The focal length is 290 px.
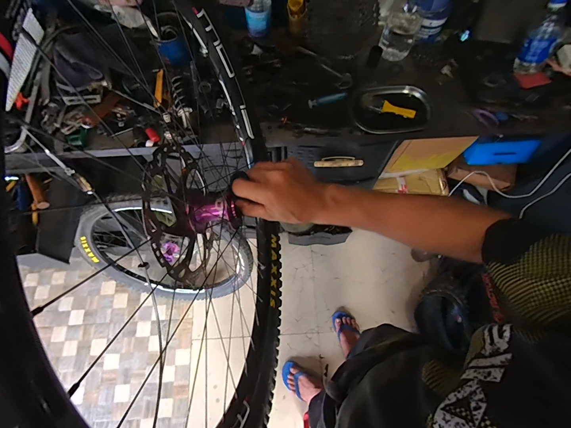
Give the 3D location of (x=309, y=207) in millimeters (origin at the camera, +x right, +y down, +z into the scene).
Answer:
(34, -8, 395)

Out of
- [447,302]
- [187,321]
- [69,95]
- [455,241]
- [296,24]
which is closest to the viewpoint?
[455,241]

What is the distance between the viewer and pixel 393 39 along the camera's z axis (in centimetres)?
83.4

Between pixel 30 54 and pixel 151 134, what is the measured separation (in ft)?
1.093

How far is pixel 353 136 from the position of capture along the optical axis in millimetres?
748

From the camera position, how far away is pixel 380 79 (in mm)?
849

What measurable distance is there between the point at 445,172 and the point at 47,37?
1.389 metres

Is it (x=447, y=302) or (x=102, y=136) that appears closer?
(x=102, y=136)

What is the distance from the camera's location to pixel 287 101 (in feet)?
2.576

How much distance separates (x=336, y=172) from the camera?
3.037 feet

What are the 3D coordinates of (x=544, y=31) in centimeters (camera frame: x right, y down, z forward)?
(60.7, -42.7, 67.3)

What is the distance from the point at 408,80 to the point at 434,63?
0.324 feet

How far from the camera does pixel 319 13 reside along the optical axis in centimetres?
79.0

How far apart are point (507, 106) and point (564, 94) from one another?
14.4cm

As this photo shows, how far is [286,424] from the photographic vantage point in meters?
1.215

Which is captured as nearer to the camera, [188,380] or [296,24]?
[296,24]

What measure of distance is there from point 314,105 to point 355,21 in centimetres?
27.1

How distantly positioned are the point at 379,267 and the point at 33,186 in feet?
4.741

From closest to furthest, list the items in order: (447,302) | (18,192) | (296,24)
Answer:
(296,24) < (18,192) < (447,302)

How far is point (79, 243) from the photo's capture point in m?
1.090

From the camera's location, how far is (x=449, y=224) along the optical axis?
36.4 centimetres

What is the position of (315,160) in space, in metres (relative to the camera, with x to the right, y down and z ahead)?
(0.088, -0.160, 0.859)

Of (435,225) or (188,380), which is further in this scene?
(188,380)
